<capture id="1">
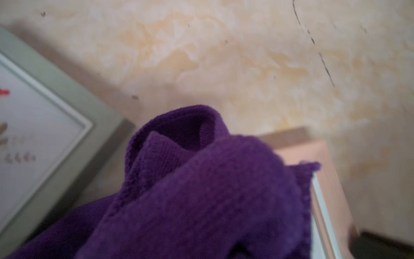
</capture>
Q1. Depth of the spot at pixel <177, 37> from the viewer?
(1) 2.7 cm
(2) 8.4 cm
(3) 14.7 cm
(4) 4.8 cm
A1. 3

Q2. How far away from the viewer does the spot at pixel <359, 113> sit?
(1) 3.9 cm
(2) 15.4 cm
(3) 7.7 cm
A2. 2

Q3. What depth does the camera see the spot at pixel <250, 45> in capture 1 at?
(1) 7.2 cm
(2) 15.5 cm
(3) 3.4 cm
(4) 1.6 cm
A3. 2

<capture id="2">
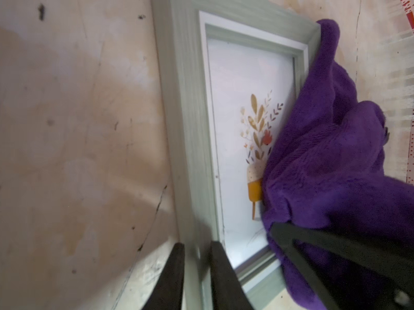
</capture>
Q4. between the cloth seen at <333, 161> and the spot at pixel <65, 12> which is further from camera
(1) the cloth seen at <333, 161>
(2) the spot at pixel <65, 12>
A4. 1

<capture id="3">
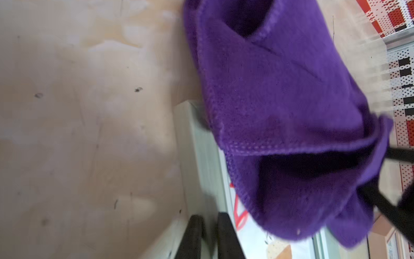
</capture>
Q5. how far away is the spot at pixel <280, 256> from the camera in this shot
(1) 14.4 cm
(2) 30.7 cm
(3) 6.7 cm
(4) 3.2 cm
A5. 1

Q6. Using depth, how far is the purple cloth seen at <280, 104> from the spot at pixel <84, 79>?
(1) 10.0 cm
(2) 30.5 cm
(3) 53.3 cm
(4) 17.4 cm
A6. 1

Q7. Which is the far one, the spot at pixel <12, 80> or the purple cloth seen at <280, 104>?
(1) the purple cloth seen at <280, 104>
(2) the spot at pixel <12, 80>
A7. 1

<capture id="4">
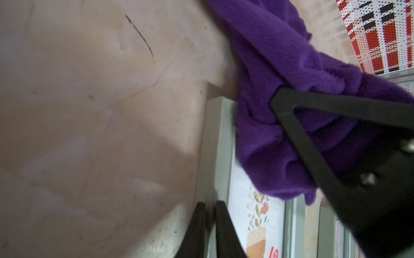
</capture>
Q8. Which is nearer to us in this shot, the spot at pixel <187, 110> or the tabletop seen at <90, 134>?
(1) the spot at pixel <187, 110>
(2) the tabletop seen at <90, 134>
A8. 2

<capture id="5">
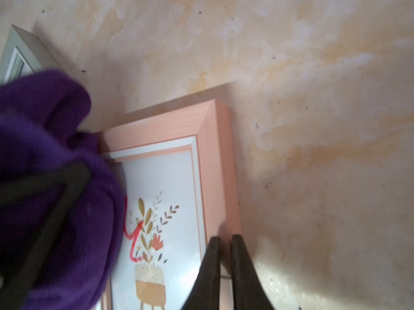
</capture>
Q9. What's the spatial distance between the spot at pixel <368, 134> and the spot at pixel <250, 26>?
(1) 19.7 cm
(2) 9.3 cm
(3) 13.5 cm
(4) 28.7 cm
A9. 2

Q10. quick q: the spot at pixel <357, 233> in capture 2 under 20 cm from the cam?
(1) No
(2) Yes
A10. 2

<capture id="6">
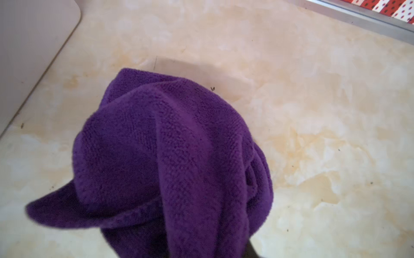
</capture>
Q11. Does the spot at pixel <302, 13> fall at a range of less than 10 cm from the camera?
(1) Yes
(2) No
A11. 2

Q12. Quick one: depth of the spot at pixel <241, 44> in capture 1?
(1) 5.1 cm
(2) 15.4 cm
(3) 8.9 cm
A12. 2

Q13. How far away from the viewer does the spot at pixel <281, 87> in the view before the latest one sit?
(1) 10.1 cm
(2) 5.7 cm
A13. 1

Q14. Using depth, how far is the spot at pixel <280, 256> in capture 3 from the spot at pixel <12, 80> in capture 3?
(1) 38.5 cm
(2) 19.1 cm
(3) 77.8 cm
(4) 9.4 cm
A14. 2

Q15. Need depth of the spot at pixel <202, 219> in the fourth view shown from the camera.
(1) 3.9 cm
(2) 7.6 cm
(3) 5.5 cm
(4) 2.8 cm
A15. 2

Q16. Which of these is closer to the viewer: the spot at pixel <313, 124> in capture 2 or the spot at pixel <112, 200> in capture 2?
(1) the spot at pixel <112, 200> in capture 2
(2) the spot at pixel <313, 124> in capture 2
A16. 1

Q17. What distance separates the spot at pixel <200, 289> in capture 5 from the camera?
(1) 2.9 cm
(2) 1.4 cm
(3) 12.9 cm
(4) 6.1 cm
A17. 4

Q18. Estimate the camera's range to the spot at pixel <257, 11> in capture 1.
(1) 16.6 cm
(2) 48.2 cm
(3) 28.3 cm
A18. 1

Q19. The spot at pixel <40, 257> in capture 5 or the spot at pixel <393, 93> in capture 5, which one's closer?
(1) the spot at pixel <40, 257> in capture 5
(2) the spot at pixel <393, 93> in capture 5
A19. 2

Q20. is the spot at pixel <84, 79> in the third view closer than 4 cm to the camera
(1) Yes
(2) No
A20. 2

